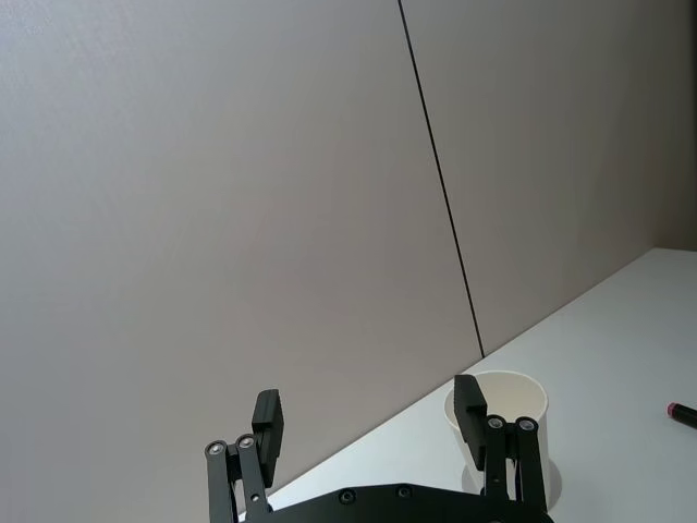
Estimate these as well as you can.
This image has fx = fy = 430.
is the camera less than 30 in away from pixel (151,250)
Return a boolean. True
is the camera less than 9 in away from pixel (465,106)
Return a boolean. False
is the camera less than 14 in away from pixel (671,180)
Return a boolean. False
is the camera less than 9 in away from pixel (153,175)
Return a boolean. False
